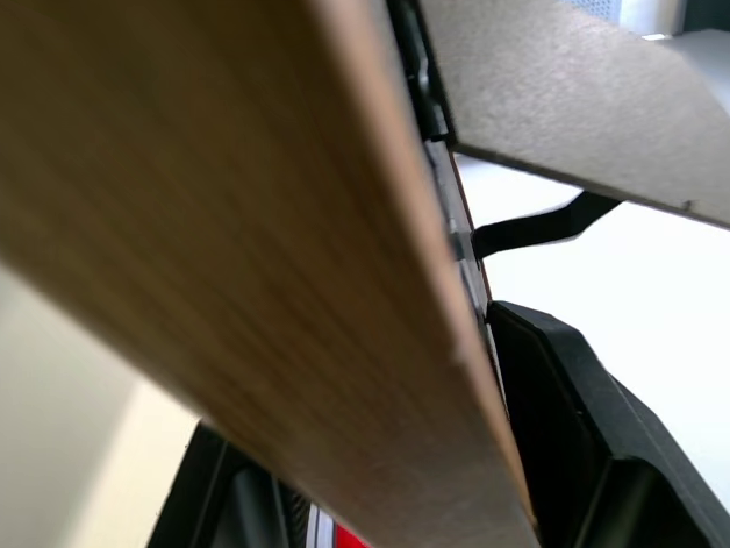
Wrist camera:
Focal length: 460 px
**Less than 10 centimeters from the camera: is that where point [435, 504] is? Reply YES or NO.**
YES

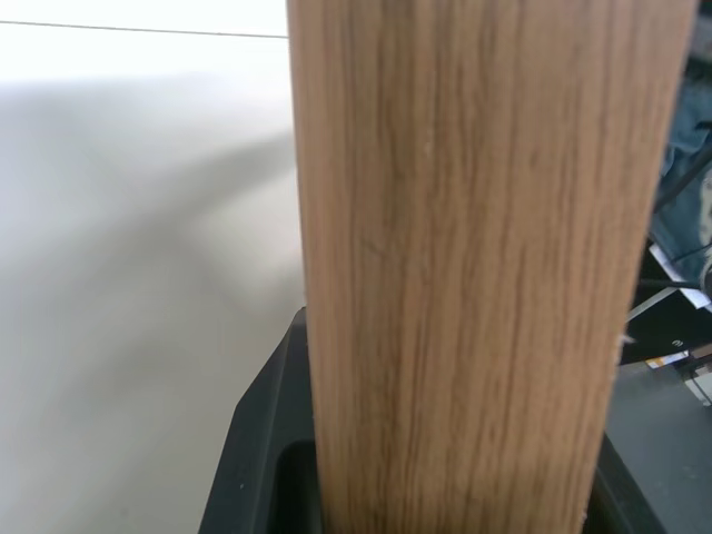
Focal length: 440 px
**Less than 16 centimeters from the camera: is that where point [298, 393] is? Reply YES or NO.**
YES

